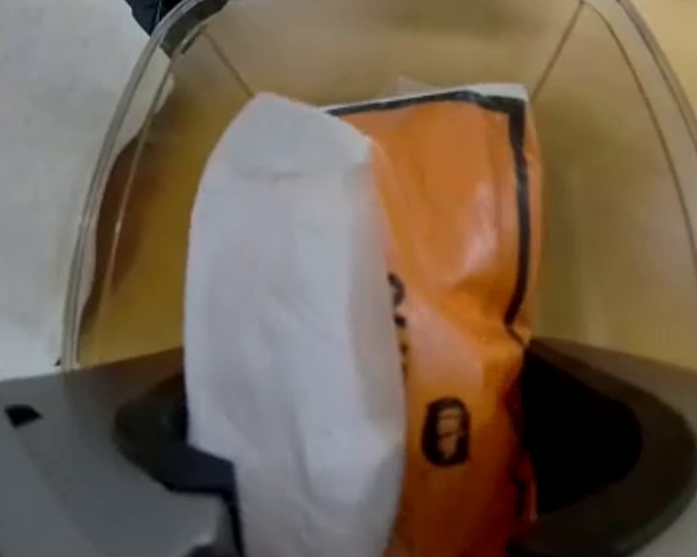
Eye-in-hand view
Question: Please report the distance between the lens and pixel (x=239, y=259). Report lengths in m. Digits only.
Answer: 0.080

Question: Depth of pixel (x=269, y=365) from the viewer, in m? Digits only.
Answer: 0.078

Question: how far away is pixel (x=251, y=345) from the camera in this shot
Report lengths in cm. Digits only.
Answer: 7.8

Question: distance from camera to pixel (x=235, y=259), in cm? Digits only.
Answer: 8.0

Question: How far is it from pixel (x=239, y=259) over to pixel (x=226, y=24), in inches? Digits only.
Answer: 8.3

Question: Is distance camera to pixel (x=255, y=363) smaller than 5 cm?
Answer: nope

